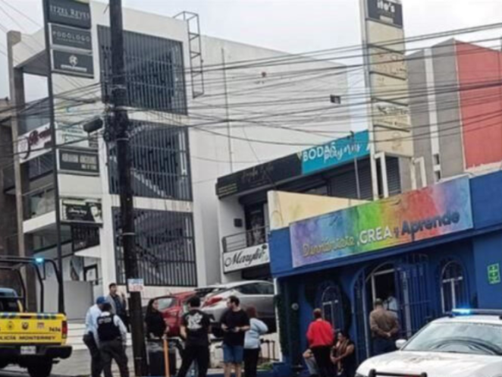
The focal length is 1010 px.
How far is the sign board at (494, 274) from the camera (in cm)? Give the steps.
Edge pixels: (492, 263), (494, 284)
True size: about 36.8 cm
Size in the image = sqrt((494 - 492)^2 + (284 - 263)^2) = 21 px
Depth = focal length * true size / size in the image = 1010 * 36.8 / 21 = 1769.9 cm
